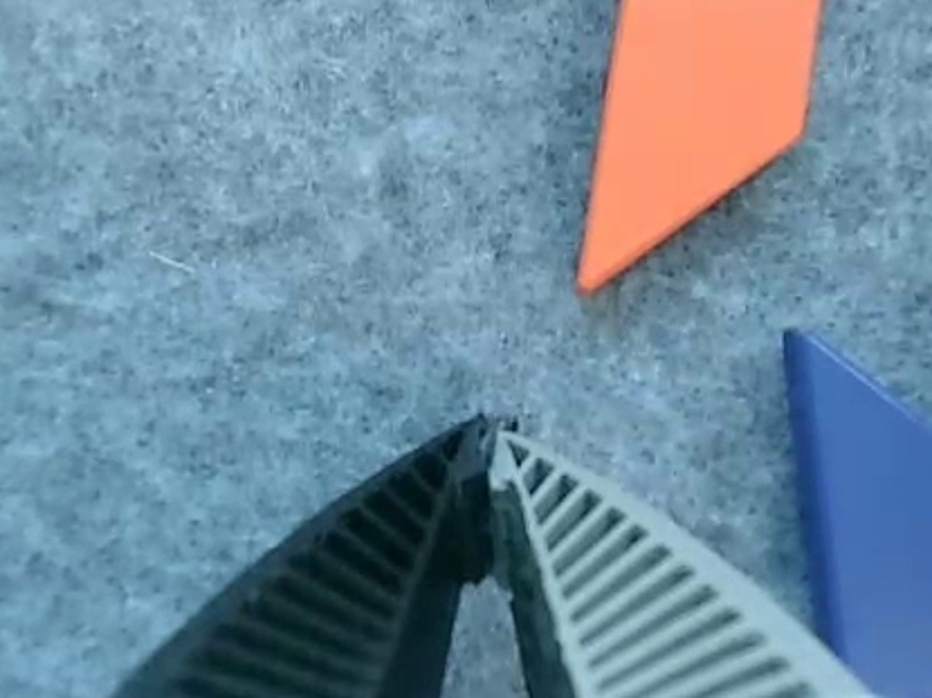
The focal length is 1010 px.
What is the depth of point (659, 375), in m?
0.131
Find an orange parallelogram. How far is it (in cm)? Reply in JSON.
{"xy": [710, 77], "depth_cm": 12.5}
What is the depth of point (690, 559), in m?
0.095
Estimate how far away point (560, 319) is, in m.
0.132
